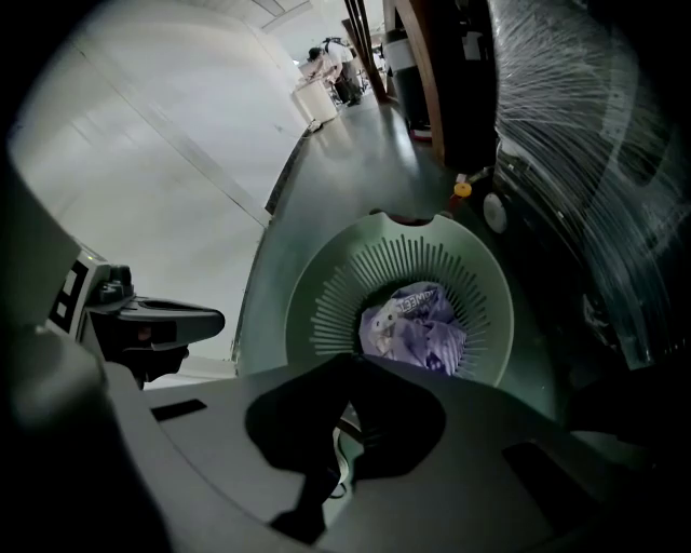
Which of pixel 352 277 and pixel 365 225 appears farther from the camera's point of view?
pixel 352 277

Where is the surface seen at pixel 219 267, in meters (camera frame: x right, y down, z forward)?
(-0.694, -0.049, 0.729)

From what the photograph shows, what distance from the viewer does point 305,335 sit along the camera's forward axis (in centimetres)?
29.2

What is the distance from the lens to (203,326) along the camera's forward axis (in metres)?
0.12

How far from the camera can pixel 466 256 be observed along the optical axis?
0.23 metres

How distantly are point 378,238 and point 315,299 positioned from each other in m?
0.18

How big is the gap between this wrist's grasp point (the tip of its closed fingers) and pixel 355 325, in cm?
38.0

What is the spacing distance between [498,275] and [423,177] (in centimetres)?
71.9

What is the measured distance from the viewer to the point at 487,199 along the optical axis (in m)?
0.41

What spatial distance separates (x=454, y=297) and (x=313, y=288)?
31.6cm

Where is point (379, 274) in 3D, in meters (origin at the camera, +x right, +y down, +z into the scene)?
(0.078, -0.004, 0.437)

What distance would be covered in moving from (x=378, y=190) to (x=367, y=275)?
0.55m

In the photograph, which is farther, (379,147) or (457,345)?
(379,147)

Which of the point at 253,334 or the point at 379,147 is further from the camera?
the point at 379,147

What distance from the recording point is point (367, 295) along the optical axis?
489 mm

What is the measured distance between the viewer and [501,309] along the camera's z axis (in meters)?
0.16

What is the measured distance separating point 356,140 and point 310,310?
5.037 feet

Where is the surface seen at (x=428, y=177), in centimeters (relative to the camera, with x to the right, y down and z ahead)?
(36.9, -47.2, 66.6)

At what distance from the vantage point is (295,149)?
161.0 cm

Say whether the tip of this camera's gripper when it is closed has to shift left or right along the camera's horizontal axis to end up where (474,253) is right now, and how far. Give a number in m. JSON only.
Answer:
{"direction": "right", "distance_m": 0.188}

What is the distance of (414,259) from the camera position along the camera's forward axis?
0.36 m

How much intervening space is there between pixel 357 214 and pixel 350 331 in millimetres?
537

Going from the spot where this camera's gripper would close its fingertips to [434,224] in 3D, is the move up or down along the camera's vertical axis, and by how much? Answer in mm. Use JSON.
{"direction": "up", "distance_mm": 140}

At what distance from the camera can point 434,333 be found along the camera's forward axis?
26.5 cm

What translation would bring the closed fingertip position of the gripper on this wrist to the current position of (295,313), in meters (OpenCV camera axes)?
(-0.092, 0.014, 0.175)

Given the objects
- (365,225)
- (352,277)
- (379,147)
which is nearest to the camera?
(365,225)

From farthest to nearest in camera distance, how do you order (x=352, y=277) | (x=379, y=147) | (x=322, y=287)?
1. (x=379, y=147)
2. (x=352, y=277)
3. (x=322, y=287)
